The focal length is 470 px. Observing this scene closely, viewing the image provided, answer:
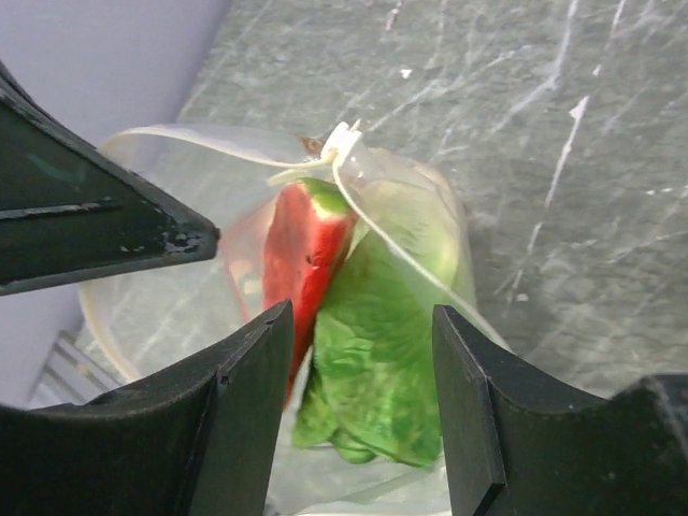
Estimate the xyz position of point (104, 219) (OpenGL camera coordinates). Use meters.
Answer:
(-0.081, 0.013, -0.165)

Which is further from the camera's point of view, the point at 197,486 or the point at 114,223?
the point at 114,223

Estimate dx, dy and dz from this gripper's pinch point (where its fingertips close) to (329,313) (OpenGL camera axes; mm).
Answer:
(-13, -7, -60)

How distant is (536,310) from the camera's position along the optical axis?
34.9 cm

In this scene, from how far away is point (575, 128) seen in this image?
36.8cm

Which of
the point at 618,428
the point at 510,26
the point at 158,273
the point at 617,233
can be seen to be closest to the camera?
the point at 618,428

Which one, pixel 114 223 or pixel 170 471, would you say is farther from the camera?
pixel 114 223

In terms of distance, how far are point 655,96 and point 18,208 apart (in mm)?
408

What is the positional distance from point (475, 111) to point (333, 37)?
0.215 metres

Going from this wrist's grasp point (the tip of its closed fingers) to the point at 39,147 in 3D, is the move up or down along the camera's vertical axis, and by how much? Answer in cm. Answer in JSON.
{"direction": "up", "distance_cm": 5.3}

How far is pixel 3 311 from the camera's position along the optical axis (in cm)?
59.5

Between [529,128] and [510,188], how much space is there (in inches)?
2.22

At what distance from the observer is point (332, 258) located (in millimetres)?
183

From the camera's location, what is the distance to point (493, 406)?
72 millimetres

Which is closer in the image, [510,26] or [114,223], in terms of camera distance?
[114,223]

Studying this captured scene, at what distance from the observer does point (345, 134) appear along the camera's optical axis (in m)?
0.177

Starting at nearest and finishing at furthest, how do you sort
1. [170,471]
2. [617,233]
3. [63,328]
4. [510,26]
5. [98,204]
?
[170,471]
[98,204]
[617,233]
[510,26]
[63,328]

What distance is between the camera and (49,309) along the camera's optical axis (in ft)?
2.083

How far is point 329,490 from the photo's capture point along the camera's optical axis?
15.66 inches

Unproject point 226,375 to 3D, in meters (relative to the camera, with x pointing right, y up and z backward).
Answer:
(-0.022, -0.022, -0.089)

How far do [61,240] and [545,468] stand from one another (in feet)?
0.529

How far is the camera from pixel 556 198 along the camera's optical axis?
363mm

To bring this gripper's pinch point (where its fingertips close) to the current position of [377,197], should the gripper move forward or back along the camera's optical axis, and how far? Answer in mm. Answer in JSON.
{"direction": "forward", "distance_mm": 40}

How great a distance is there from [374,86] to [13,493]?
493 mm

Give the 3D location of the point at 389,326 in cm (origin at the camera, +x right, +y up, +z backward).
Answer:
(2.1, -3.1, -20.8)

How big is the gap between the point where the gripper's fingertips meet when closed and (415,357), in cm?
7.0
